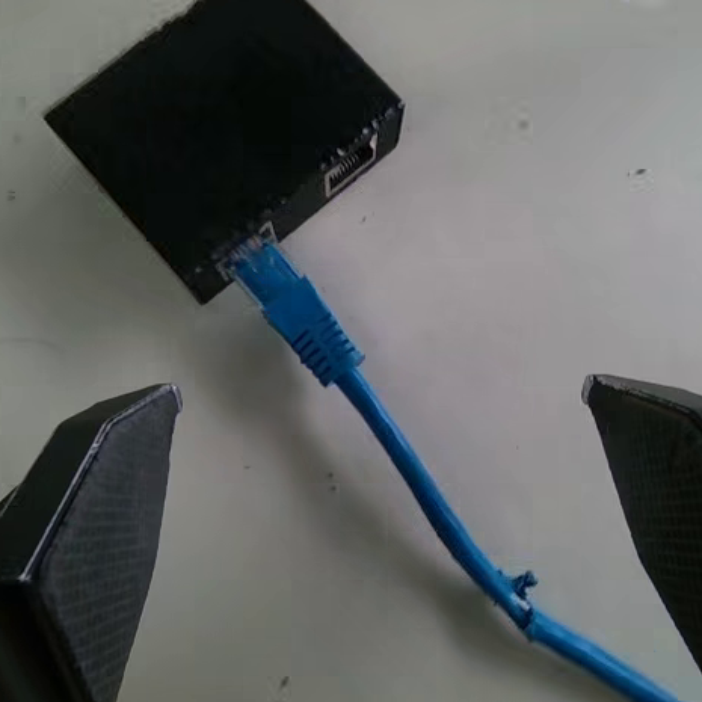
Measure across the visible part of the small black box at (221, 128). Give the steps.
Physical size ≈ 5.9 cm
Endpoints: (124, 209), (337, 35)
Apparent size = √((337 − 124)² + (209 − 35)²) = 275 px
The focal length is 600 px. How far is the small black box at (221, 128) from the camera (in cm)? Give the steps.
Distance = focal length × physical size / apparent size = 600 × 5.9 / 275 = 12.9 cm
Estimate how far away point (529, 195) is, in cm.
14.2
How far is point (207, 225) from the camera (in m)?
0.12
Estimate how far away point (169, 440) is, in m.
0.10
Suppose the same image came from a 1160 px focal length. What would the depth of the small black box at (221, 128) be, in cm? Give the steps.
Distance = focal length × physical size / apparent size = 1160 × 5.9 / 275 = 24.9 cm
